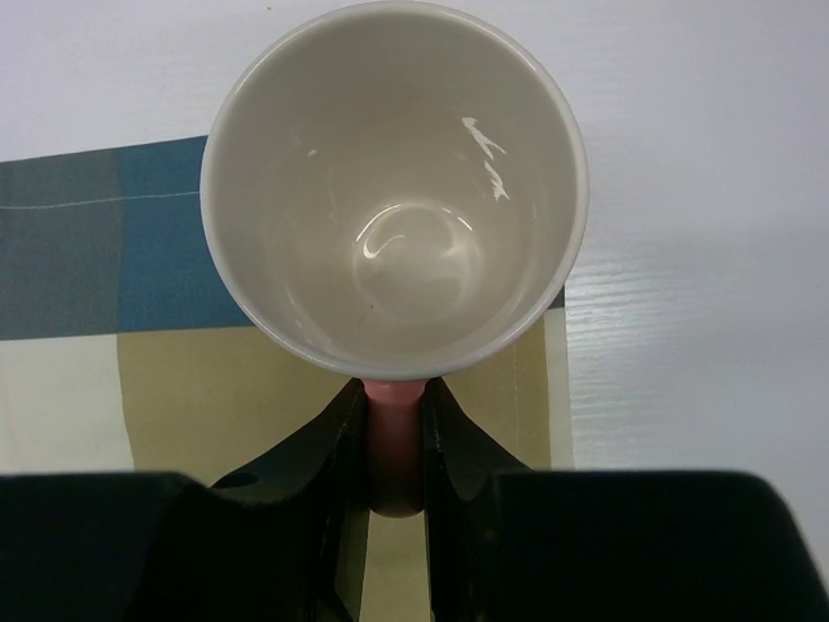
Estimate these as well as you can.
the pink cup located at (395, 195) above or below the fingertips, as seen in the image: above
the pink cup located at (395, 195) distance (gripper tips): 2.3 in
